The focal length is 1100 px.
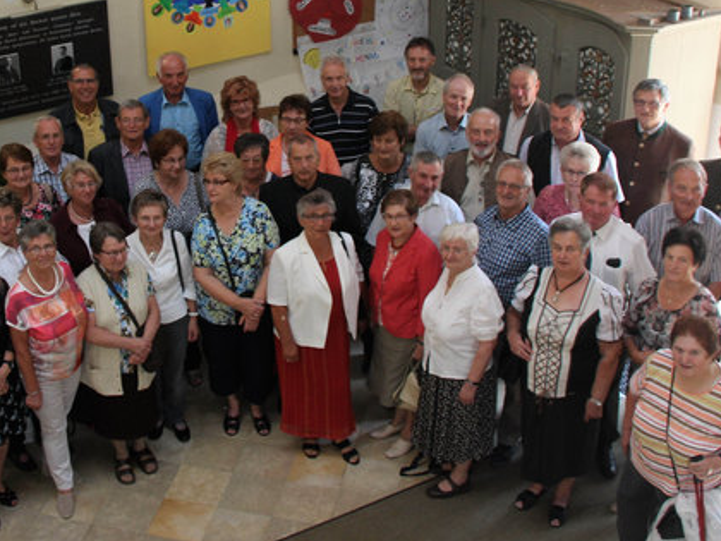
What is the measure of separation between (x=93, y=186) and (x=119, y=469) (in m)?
1.50

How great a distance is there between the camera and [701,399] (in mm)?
4430

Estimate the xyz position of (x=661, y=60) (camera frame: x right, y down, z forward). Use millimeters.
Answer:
(1946, -1356, 7253)

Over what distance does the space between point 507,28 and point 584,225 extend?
146 inches

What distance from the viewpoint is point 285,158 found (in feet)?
20.3

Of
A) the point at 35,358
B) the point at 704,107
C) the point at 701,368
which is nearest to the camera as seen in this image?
the point at 701,368

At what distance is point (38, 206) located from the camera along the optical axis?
18.7 feet

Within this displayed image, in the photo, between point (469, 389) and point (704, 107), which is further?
point (704, 107)

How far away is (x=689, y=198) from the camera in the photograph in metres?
5.33

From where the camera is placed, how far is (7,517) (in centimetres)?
549

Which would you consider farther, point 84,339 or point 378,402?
point 378,402

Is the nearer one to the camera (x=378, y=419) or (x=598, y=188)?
(x=598, y=188)

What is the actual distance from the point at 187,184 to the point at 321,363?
1.21 metres

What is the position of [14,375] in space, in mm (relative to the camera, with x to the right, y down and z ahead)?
(-1656, 502, 5210)

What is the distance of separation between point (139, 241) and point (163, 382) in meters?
0.92

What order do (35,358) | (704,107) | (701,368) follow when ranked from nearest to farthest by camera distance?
(701,368) → (35,358) → (704,107)

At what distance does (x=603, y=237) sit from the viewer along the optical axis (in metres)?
5.27

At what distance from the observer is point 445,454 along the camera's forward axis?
5.59 meters

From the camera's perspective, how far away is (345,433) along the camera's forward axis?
594 cm

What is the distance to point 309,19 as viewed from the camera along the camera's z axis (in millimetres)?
8495

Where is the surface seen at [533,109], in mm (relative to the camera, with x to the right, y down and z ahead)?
(1007, -944, 6516)

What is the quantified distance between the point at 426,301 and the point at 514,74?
1.79 metres

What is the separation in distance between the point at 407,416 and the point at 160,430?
136cm
